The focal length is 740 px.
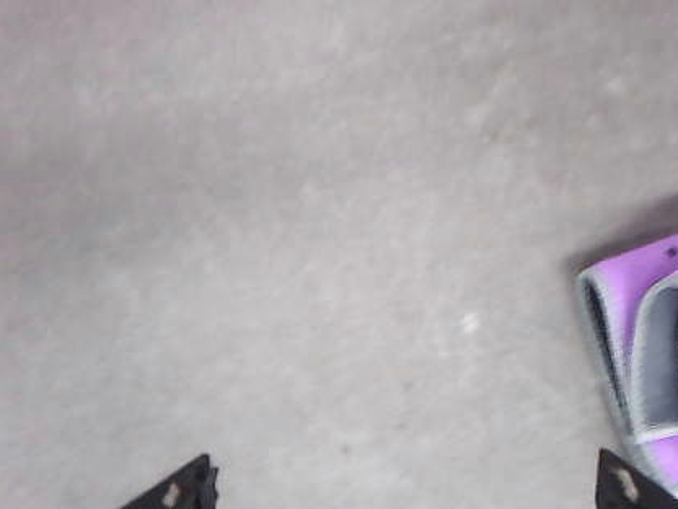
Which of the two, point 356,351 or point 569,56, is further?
point 569,56

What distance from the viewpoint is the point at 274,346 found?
360 mm

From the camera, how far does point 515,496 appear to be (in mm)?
351

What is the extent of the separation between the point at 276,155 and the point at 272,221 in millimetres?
33

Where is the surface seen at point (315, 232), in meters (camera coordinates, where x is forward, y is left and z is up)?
(0.369, 0.012, 0.011)

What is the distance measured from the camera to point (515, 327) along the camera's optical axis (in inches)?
14.33

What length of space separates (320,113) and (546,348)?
0.538 ft

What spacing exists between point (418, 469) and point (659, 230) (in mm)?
174

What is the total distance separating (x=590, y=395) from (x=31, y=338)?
270 mm

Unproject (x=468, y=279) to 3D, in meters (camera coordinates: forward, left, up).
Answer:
(0.367, -0.065, -0.013)

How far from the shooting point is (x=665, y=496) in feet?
0.342

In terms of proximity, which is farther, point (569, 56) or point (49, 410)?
point (569, 56)

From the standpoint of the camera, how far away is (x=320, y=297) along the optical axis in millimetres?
364

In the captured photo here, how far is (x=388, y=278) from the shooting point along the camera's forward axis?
366mm

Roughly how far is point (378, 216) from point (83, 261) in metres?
0.142

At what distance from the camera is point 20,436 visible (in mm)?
351

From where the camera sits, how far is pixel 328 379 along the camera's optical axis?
0.358 meters

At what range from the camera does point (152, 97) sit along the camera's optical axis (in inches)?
14.84

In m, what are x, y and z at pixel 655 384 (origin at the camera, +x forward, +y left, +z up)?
(0.345, -0.154, -0.063)

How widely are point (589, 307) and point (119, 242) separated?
231mm
